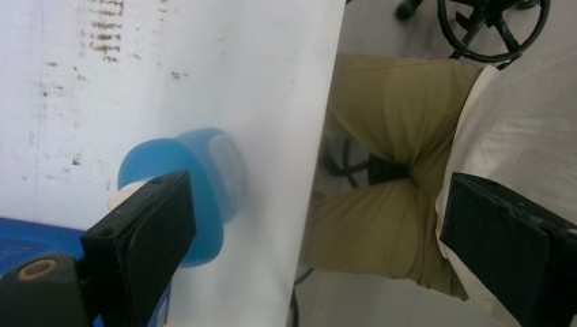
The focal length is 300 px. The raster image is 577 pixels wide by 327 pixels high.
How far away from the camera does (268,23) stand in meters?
0.309

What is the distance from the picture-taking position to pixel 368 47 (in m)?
0.957

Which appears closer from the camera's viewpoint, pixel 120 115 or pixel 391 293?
pixel 120 115

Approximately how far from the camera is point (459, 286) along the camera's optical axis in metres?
0.469

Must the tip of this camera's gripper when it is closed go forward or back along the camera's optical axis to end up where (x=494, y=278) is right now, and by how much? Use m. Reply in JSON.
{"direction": "back", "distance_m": 0.037}

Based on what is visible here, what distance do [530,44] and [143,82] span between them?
1.090 metres

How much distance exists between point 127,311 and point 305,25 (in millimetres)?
309

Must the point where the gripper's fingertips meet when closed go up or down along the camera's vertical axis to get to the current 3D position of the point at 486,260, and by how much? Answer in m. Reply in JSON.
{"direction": "down", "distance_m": 0.019}

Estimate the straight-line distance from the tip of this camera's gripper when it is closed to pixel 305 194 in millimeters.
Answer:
224

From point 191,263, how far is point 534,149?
14.06 inches

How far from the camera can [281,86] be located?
0.318 m

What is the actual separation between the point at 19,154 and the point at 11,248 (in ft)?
0.346

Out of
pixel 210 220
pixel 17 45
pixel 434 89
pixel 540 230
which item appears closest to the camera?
pixel 540 230

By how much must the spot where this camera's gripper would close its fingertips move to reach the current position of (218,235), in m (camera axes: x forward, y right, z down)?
(0.066, -0.053, 0.036)

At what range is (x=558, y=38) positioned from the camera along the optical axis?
1009mm

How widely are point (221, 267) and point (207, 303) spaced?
1.87 inches

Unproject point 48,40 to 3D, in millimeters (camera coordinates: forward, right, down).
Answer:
(300, -246, -126)

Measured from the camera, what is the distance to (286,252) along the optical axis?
344 mm

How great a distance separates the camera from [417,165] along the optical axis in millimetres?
499

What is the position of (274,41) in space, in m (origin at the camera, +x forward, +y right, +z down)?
(0.311, -0.016, -0.129)

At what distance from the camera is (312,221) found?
504mm

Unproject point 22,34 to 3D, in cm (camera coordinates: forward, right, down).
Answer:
(29.8, -27.0, -13.1)

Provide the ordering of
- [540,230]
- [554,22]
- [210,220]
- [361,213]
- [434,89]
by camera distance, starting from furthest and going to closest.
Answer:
[554,22], [361,213], [434,89], [210,220], [540,230]

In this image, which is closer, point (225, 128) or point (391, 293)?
point (225, 128)

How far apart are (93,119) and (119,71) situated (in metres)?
0.058

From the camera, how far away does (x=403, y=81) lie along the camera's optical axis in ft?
1.452

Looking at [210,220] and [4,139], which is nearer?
[210,220]
